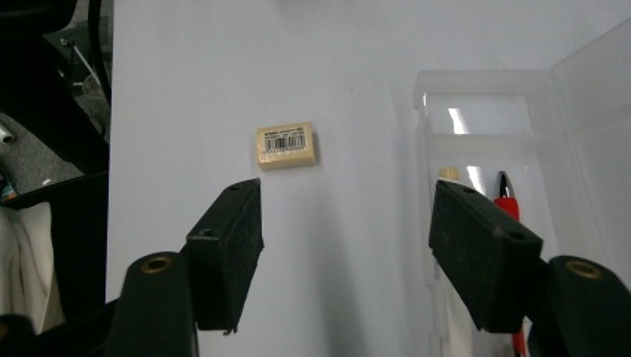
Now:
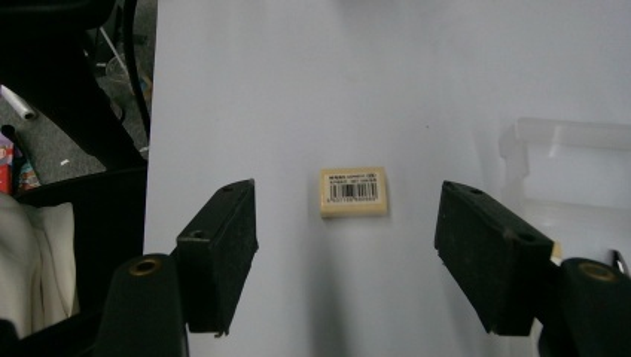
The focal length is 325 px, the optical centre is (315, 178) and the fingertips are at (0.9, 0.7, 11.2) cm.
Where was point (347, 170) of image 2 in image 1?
[279, 126]
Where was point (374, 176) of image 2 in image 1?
[302, 129]
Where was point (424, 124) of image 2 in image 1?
[348, 85]
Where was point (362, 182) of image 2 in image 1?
[292, 135]
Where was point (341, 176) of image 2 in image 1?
[274, 132]
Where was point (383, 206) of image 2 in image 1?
[311, 153]
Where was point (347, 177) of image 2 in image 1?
[279, 132]
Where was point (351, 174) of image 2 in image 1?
[283, 130]
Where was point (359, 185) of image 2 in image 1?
[289, 137]
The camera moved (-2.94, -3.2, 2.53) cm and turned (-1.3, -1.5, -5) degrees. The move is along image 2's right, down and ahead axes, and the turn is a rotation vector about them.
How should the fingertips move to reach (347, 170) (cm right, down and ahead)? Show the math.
Same point in image 1: (279, 126)
Lens distortion: small
Corrected for the turn = (279, 126) rotated by (1.3, 1.5, 5) degrees = (292, 116)
Disparity in x = 292 − 347 = -55 px
Pixels from centre = 292 − 315 = -23 px
Depth = (focal length × move right − pixels from centre × move ahead) ÷ disparity = (325 × (-2.94) − (-23) × 2.53) ÷ (-55) = (-955.5 − (-58.19)) ÷ (-55) = -897.31 ÷ (-55) = 16.3 cm
Right of the camera = (x − centre x) × depth ÷ focal length = (347 − 315) × 16.3 ÷ 325 = 1.6 cm
Down from the camera = (y − centre y) × depth ÷ focal length = (170 − 178) × 16.3 ÷ 325 = -0.4 cm
Offset = (right, down, depth) − fingertips = (1.6, -0.4, 16.3) − (0.9, 0.7, 11.2) = (0.7, -1.1, 5.1) cm
Would the fingertips close on that exact spot? no
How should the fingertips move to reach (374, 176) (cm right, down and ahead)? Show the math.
Same point in image 1: (302, 129)
Lens distortion: small
Corrected for the turn = (302, 129) rotated by (1.3, 1.5, 5) degrees = (315, 121)
Disparity in x = 315 − 374 = -59 px
Pixels from centre = 315 − 315 = 0 px
Depth = (focal length × move right − pixels from centre × move ahead) ÷ disparity = (325 × (-2.94) − 0 × 2.53) ÷ (-59) = (-955.5 − 0) ÷ (-59) = -955.5 ÷ (-59) = 16.2 cm
Right of the camera = (x − centre x) × depth ÷ focal length = (374 − 315) × 16.2 ÷ 325 = 2.9 cm
Down from the camera = (y − centre y) × depth ÷ focal length = (176 − 178) × 16.2 ÷ 325 = -0.1 cm
Offset = (right, down, depth) − fingertips = (2.9, -0.1, 16.2) − (0.9, 0.7, 11.2) = (2.0, -0.8, 5.0) cm
Would the fingertips close on that exact spot? no
